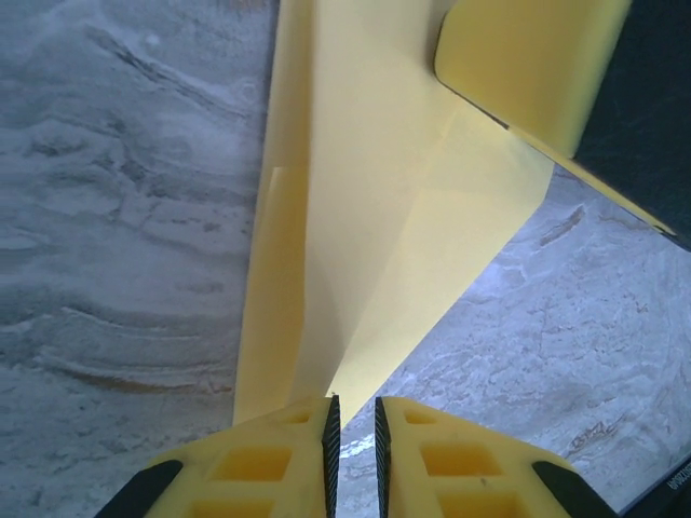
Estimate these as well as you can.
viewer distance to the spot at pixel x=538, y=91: 0.073m
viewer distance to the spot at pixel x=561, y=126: 0.071m
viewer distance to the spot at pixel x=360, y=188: 0.095m
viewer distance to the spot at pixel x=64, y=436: 0.077m
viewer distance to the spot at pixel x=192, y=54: 0.071m
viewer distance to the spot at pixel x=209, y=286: 0.084m
